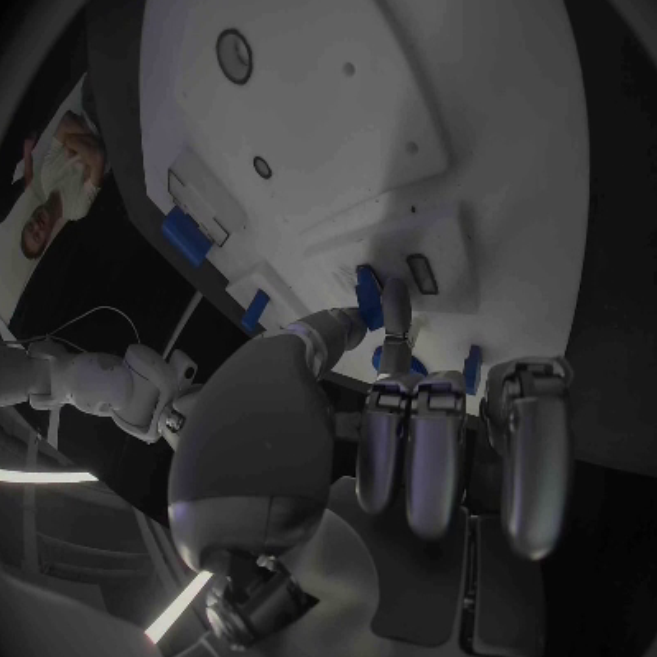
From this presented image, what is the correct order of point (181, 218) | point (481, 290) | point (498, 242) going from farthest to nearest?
point (181, 218) > point (481, 290) > point (498, 242)

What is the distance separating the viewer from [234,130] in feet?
0.340

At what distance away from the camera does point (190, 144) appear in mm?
139

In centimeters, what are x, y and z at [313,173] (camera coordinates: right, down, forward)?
(-0.8, -6.0, 10.1)

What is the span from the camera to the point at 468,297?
0.100 meters

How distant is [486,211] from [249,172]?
128 millimetres

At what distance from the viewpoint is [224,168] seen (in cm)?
14.5

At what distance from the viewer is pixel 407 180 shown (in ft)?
0.258

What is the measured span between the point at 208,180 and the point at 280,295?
0.377 feet

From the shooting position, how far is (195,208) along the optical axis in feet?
0.566

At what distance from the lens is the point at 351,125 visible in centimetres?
7.4

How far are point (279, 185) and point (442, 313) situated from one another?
0.388ft

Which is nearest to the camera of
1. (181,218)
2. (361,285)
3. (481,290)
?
(481,290)

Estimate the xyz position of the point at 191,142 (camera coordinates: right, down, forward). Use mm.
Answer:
(-107, -115, 136)

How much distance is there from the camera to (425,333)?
0.162 meters

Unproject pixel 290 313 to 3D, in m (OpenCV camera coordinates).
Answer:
(-0.043, -0.014, 0.256)

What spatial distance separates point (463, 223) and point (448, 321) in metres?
0.068

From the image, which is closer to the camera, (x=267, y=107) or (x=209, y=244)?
(x=267, y=107)

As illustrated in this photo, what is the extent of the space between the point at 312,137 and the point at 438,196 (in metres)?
0.058

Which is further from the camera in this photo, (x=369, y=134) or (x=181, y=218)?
(x=181, y=218)

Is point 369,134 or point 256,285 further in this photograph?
point 256,285

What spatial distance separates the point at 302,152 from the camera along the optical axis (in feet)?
0.313

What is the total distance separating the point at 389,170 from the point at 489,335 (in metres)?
0.102
